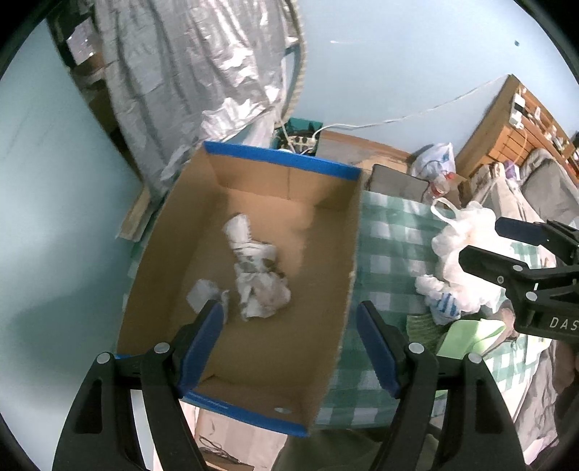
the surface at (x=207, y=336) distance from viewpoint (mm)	90
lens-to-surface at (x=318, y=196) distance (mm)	329
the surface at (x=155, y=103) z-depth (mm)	259
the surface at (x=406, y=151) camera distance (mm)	1245
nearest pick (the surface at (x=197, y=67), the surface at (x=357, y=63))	surface at (x=197, y=67)
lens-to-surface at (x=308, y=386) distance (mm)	251
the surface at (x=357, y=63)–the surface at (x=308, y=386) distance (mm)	1267
